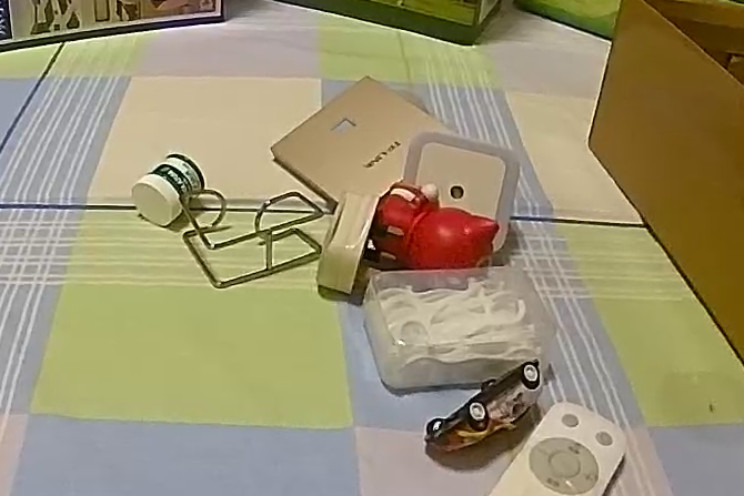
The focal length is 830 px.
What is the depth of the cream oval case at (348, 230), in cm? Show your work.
Actual size ≈ 5.6 cm
Endpoints: (333, 296), (358, 192)
Size in pixels = √((358 - 333)² + (296 - 192)²) = 107 px
Depth = focal length × actual size / size in pixels = 830 × 5.6 / 107 = 43.4 cm
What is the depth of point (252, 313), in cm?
42.0
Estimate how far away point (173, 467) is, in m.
0.346
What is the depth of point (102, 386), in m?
0.378
